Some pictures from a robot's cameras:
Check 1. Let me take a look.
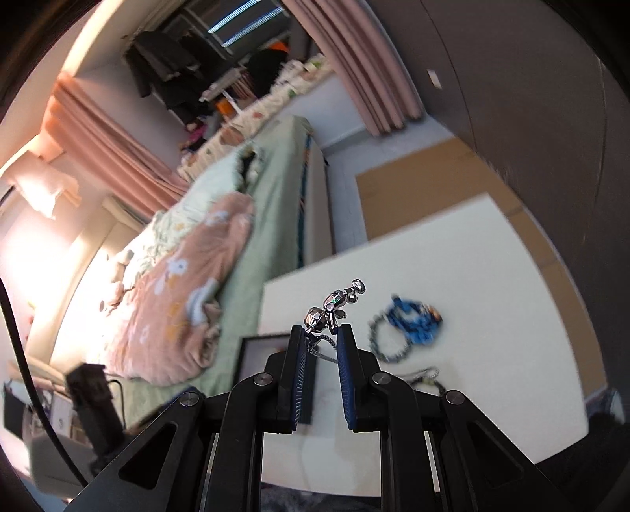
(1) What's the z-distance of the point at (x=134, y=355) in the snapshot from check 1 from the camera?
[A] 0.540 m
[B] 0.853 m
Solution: [A] 0.540 m
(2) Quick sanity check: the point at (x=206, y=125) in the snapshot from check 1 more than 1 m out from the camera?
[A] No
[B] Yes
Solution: [B] Yes
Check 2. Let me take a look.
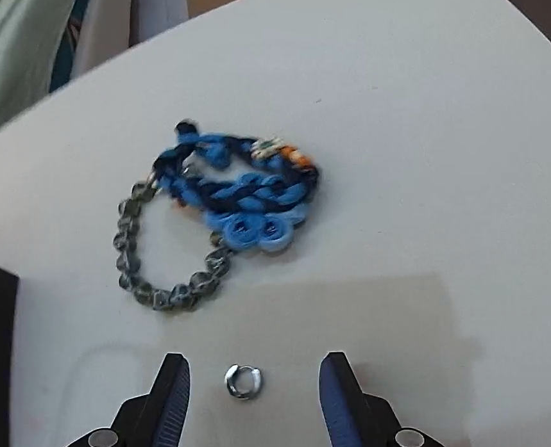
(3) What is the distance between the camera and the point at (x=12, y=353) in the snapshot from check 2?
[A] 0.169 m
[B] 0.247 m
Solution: [A] 0.169 m
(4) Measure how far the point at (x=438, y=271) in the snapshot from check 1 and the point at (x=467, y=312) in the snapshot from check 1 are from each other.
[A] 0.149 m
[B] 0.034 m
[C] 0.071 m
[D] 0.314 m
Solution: [C] 0.071 m
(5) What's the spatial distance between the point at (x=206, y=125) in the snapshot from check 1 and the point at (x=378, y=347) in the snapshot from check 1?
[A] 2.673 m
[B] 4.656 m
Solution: [A] 2.673 m
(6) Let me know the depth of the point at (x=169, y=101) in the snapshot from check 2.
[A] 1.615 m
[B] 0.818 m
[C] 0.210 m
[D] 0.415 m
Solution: [C] 0.210 m
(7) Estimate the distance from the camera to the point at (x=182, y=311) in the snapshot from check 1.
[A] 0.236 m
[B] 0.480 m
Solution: [B] 0.480 m
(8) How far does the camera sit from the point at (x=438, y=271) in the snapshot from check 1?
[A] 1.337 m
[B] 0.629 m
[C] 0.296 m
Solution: [C] 0.296 m
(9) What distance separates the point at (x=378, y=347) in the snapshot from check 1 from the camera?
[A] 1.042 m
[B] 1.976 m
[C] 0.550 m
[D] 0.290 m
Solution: [D] 0.290 m
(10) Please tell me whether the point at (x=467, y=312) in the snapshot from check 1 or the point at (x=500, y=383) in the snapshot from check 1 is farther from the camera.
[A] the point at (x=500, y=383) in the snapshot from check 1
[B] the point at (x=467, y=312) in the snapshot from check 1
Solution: [B] the point at (x=467, y=312) in the snapshot from check 1
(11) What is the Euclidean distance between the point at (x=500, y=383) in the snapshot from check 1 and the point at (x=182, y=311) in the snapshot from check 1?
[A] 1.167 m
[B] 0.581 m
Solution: [B] 0.581 m
